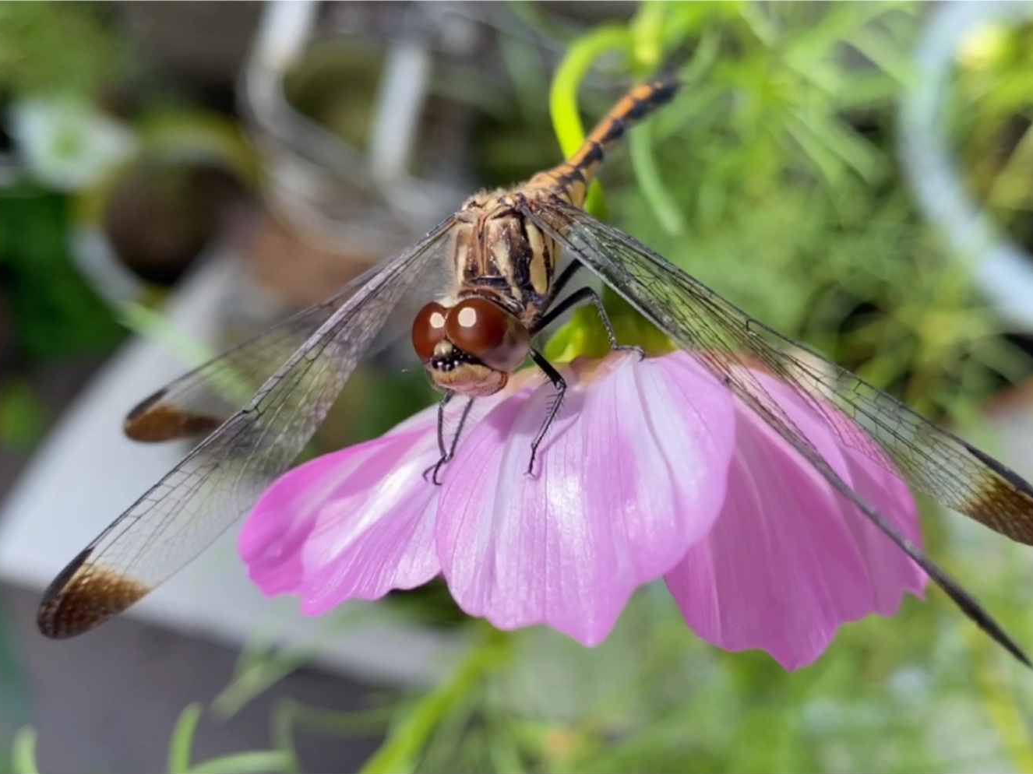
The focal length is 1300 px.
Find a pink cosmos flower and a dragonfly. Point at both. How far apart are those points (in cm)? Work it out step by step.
Pink cosmos flower: at (601, 516), depth ≈ 7.2 cm
Dragonfly: at (477, 357), depth ≈ 7.5 cm
Offset in the image plane ≈ 1.1 cm
Depth offset = 7.5 - 7.2 = 0.3 cm
Straight-line distance = √(offset in the image plane² + depth offset²) = √(1.1² + 0.3²) = 1.1 cm
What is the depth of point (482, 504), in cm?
7.4
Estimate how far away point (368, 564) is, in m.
0.076
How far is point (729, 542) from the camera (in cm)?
7.7
